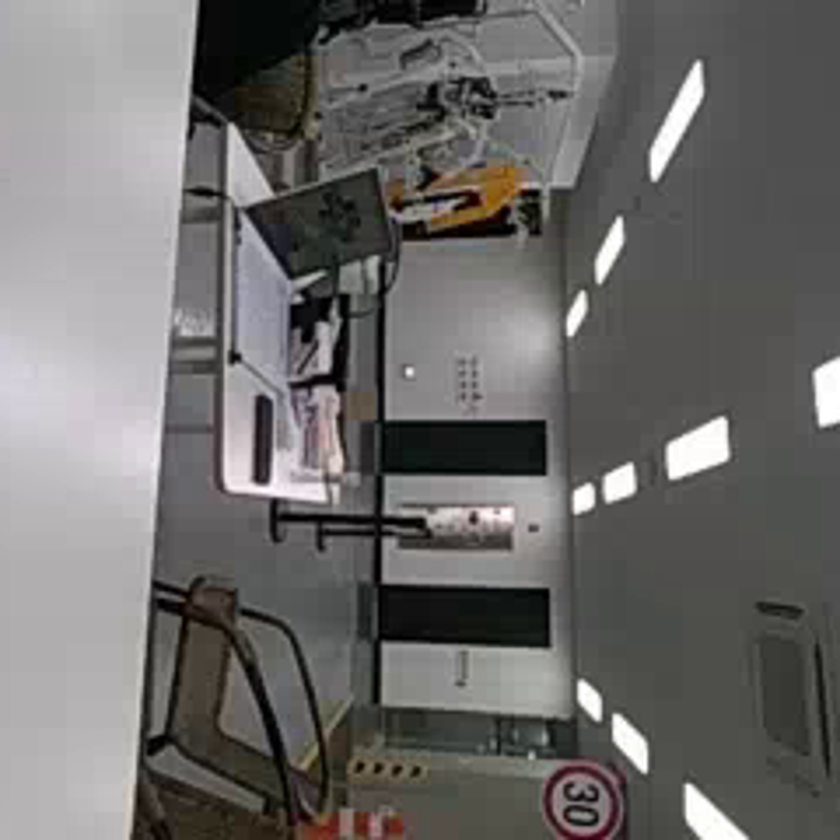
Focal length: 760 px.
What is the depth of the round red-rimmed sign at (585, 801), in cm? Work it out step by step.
Real size ~ 42.6 cm
Edge pixels: (544, 801), (621, 801)
Size in the image = 621 - 544 = 77 px
Depth = focal length * real size / size in the image = 760 * 42.6 / 77 = 420.5 cm
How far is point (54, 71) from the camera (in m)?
0.455
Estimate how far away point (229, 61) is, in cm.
141.0
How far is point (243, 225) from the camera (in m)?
1.220
